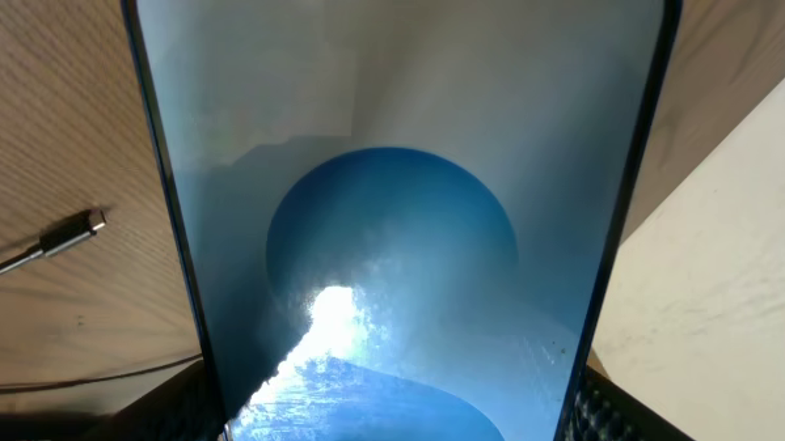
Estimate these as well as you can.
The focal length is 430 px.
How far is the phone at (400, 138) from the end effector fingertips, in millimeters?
about 57 millimeters
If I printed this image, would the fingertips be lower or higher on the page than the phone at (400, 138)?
lower
